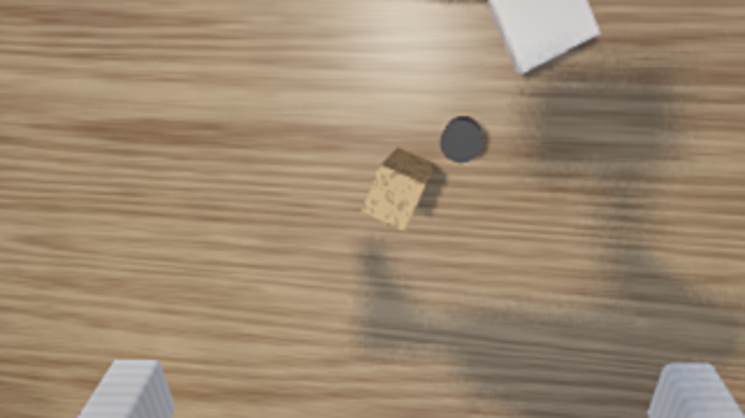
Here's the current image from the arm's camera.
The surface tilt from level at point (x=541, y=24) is 0 deg.
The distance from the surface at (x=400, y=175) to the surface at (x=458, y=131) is 0.035 m.
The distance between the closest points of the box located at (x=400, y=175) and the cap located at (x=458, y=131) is 0.010 m.
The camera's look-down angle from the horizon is 72 deg.
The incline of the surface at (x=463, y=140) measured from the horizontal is 1 deg.
